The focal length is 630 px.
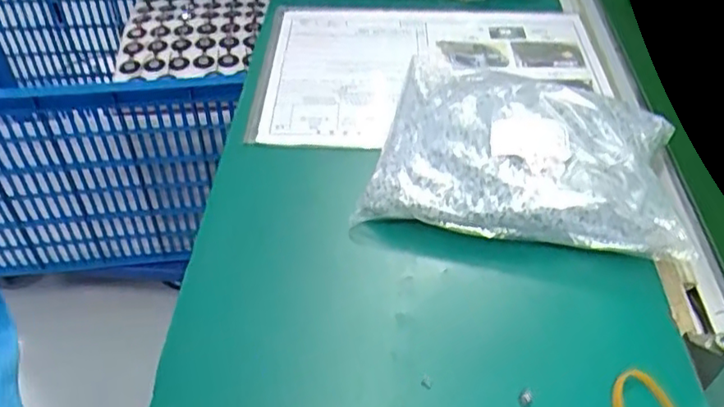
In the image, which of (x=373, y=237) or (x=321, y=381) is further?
(x=373, y=237)

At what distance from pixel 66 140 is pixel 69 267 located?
270 mm

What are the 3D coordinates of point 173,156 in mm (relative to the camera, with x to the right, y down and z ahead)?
(-301, -75, 1006)

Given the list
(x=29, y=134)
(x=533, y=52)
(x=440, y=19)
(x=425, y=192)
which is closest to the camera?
(x=425, y=192)

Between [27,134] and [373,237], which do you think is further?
[27,134]

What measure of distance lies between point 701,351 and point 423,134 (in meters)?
0.225

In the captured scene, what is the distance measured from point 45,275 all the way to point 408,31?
830mm

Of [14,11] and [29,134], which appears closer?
[29,134]

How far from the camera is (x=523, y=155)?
41.9cm

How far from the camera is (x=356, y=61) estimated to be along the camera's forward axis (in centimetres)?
58.0

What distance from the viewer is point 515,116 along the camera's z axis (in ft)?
1.461

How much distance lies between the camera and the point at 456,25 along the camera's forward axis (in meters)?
0.631

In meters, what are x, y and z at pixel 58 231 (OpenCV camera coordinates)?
(-0.509, 0.047, 1.055)

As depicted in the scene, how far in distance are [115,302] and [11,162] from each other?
33.7 cm

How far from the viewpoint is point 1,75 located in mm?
1280

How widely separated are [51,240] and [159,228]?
17.5 cm

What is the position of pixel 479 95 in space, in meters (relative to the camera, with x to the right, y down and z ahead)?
(0.088, -0.081, 0.471)

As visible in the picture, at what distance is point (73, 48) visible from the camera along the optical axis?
4.431 feet

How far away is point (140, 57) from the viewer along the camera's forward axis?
40.44 inches

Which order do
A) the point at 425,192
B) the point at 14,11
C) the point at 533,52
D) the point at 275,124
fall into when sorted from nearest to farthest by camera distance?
the point at 425,192
the point at 275,124
the point at 533,52
the point at 14,11

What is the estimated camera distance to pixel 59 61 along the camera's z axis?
1.355 meters

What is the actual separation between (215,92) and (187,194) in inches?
8.69

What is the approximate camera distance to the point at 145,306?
1.168 metres
